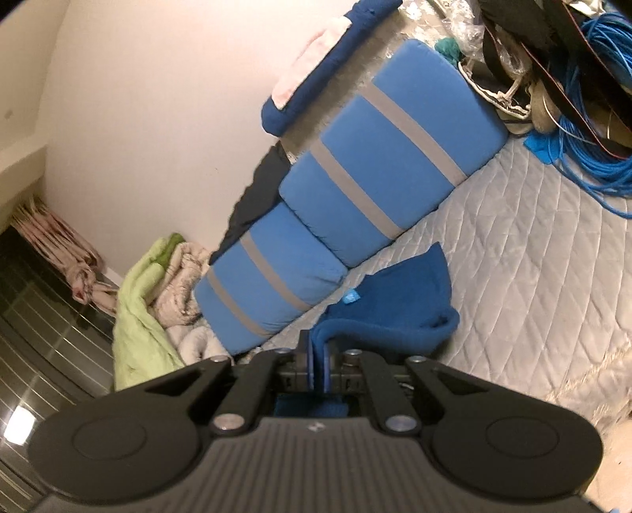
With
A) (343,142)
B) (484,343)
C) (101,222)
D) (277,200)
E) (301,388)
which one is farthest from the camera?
(101,222)

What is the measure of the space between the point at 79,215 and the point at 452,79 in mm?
1942

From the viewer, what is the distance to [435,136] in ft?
1.854

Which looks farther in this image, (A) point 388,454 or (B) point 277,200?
(B) point 277,200

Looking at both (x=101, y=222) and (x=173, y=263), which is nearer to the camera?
(x=173, y=263)

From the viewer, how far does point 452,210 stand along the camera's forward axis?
1.863 ft

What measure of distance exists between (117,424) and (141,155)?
4.485 ft

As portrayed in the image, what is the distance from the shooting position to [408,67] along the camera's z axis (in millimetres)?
520

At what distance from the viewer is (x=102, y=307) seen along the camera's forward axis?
4.493 ft

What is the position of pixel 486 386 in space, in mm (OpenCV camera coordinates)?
(46, 32, 65)

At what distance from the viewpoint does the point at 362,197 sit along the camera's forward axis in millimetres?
693

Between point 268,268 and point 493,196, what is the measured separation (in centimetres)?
64.1

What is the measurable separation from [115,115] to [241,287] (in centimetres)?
99.5

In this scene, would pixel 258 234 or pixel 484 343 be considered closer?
pixel 484 343

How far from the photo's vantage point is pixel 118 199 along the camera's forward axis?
4.062ft

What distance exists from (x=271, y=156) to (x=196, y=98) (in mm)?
423

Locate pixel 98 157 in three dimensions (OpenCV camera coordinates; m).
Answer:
(-1.087, -0.550, 1.100)

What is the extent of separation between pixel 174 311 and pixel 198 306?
0.354 ft

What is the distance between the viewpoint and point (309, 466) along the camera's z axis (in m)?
0.043

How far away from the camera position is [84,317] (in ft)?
5.051

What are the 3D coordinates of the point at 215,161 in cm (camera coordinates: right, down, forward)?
(-39.0, -41.5, 106.0)

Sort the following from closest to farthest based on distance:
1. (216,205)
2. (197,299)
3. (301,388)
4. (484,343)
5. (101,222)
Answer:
(301,388)
(484,343)
(197,299)
(216,205)
(101,222)

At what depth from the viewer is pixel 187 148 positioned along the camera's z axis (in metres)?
1.036
